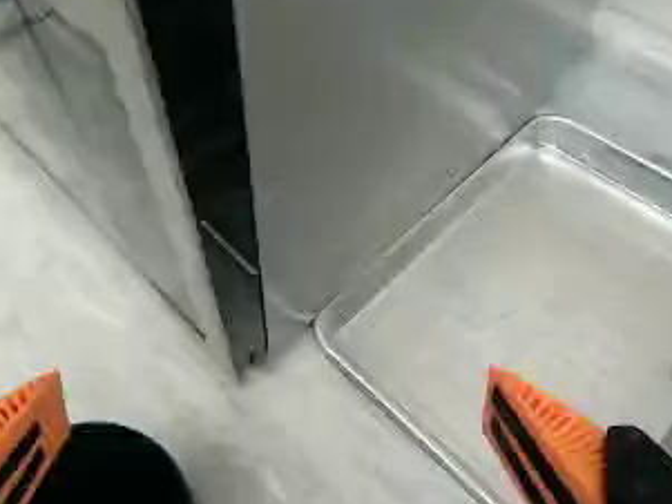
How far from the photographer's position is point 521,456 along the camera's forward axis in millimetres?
161

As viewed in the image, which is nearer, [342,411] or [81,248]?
[342,411]

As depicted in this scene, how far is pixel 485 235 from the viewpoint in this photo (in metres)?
0.46

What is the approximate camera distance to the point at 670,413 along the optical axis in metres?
0.39

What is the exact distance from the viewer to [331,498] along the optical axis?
0.35 metres

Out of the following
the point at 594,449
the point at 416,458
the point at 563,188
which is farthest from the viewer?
the point at 563,188

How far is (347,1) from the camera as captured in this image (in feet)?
0.58

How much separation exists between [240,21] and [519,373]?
33.6 cm

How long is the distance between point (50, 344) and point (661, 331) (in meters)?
0.46

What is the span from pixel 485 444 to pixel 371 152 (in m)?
0.22

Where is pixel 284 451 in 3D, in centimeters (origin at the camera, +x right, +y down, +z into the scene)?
(-3.6, 13.7, 35.9)

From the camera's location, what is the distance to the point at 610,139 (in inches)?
20.15

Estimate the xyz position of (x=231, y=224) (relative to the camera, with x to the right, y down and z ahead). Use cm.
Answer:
(-4.2, -1.1, 20.9)

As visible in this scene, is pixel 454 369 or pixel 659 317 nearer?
pixel 454 369

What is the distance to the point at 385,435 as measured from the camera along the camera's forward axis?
0.37 meters

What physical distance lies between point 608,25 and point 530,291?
235 millimetres

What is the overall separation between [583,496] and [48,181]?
474mm

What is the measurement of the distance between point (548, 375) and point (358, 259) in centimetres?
16.2

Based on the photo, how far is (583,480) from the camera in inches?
5.17

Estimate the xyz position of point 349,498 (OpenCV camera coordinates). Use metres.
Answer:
(0.008, 0.162, 0.347)

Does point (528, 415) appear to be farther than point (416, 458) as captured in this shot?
No

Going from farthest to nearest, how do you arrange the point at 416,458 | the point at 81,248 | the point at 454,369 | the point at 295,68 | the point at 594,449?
the point at 81,248
the point at 454,369
the point at 416,458
the point at 295,68
the point at 594,449

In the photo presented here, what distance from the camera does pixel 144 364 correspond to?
1.254ft
